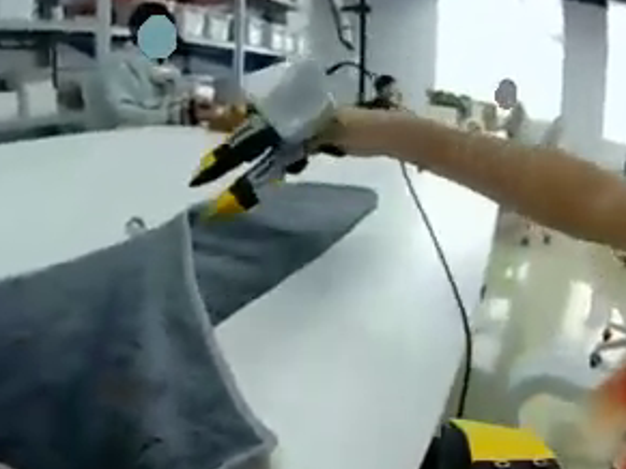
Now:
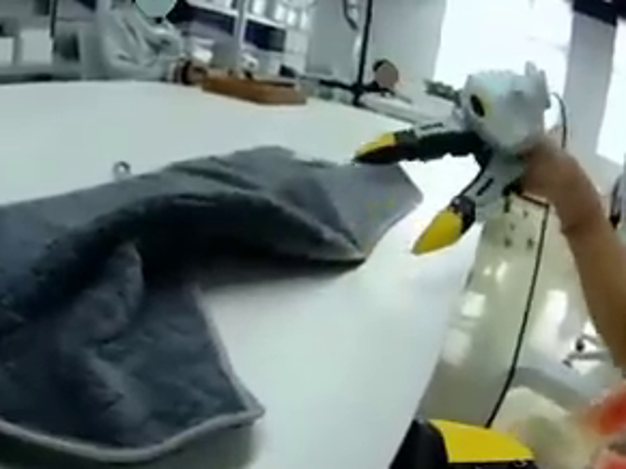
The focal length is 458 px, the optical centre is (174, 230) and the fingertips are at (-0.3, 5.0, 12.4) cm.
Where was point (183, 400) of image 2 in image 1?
[203, 444]
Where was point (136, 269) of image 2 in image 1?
[155, 323]
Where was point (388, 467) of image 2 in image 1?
out of view
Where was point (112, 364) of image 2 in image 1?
[136, 417]
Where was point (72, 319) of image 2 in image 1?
[96, 377]
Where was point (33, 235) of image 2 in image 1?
[55, 301]
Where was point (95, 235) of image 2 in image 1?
[114, 295]
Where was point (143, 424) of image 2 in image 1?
out of view
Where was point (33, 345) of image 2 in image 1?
[62, 406]
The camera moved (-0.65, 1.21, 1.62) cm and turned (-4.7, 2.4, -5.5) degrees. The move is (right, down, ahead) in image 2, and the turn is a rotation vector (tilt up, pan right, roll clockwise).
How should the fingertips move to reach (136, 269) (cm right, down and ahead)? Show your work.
In image 1: (155, 323)
Lens distortion: too large to triangulate
Estimated depth ≈ 25.7 cm
Right of the camera = (x - centre x) · depth / focal length = (136 - 174) · 25.7 / 458 = -2.1 cm
Down from the camera = (y - centre y) · depth / focal length = (269 - 230) · 25.7 / 458 = 2.2 cm
Offset = (right, down, depth) - fingertips = (-2.1, 2.2, 25.7) - (-0.3, 5.0, 12.4) = (-1.8, -2.8, 13.3) cm
Between the fingers? no
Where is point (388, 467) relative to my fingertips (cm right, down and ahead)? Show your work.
In image 1: out of view, so can't triangulate
Estimated depth ≈ 17.7 cm
Right of the camera ≈ 10.1 cm
Down from the camera ≈ 11.2 cm
Offset = (right, down, depth) - fingertips = (10.1, 11.2, 17.7) - (-0.3, 5.0, 12.4) = (10.4, 6.2, 5.3) cm
Between the fingers? no
